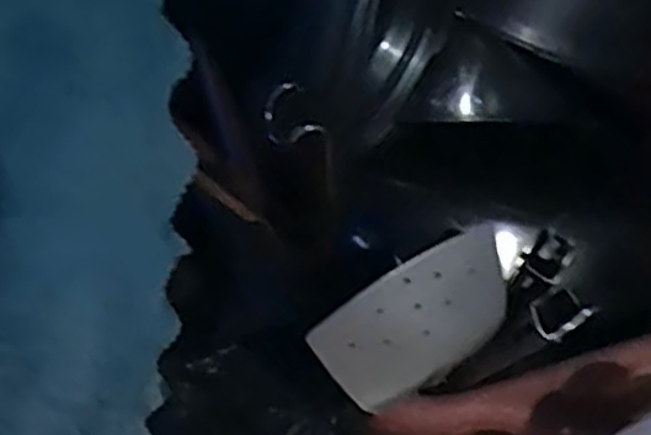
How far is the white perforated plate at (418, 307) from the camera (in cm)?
34.0
